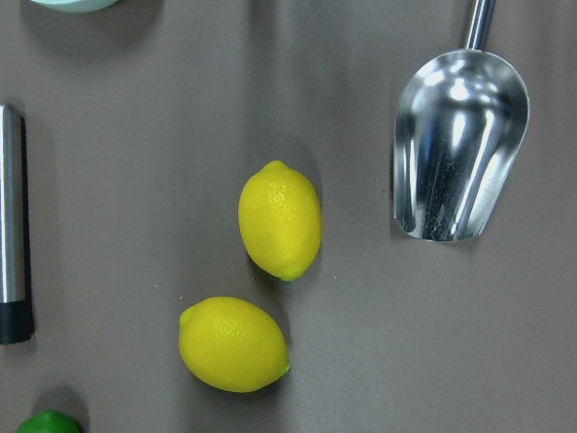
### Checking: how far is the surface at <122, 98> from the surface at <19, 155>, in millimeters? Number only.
104

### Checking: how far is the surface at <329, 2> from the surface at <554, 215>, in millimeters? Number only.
260

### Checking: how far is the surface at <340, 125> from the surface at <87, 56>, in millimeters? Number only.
235

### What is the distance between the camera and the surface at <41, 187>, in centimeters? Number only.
40.6

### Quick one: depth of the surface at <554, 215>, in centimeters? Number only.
36.5

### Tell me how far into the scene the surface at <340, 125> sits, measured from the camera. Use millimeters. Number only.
383

